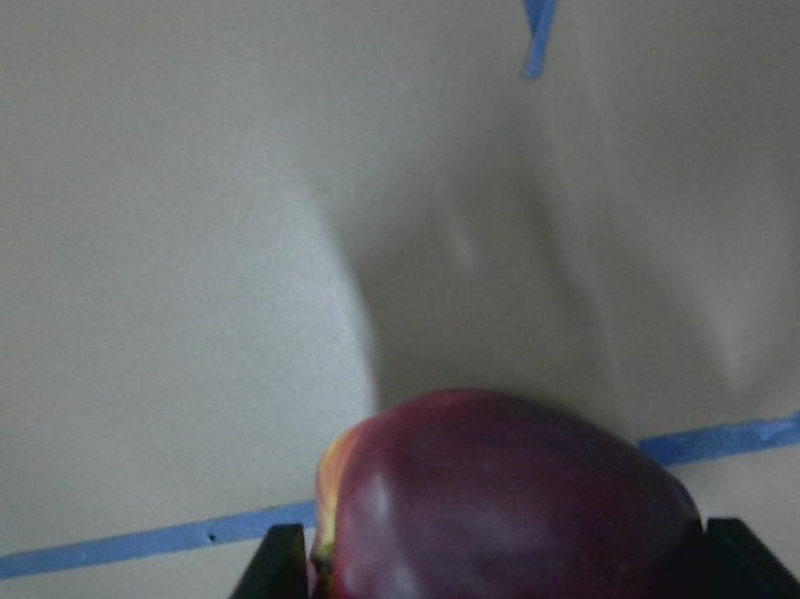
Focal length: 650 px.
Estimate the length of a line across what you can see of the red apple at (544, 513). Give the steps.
Real size ≈ 9.4 cm
Edges: (318, 513), (697, 513)
Apparent size = 697 - 318 = 379 px
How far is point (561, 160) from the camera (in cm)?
14.0
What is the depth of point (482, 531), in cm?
14.2
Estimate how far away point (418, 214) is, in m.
0.149
